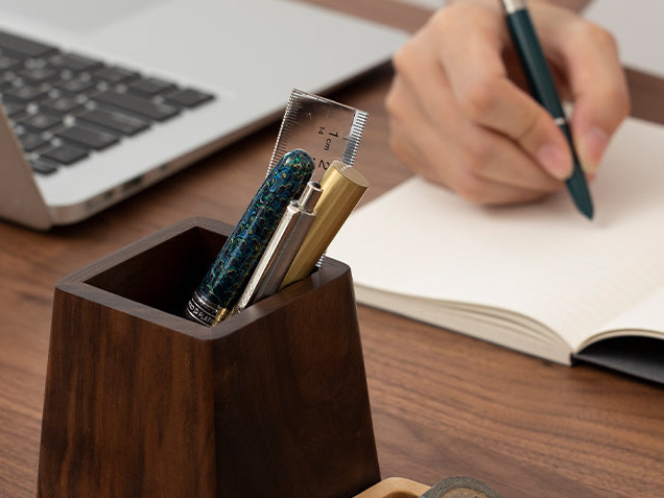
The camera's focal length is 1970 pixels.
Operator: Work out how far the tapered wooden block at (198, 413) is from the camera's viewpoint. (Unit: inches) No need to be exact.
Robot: Its depth is about 27 inches.
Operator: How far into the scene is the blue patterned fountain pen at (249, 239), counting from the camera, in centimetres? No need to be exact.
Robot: The depth is 70 centimetres.
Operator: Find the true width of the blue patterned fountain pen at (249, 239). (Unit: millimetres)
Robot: The blue patterned fountain pen at (249, 239): about 12 millimetres.
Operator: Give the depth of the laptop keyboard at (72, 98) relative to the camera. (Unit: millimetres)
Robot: It's about 1099 millimetres away.
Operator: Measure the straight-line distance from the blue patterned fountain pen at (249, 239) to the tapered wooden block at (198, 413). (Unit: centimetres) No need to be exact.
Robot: Roughly 7 centimetres.
